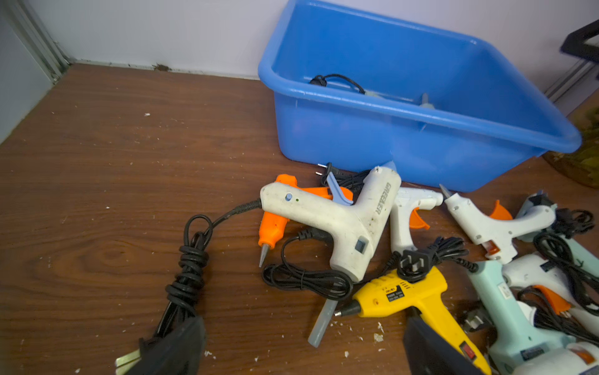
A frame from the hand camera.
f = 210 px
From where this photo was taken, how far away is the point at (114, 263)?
22.1 cm
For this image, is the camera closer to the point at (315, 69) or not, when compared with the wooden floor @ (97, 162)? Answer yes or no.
No
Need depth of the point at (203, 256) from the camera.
21.3 cm
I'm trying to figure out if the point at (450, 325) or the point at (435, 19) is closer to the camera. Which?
The point at (450, 325)
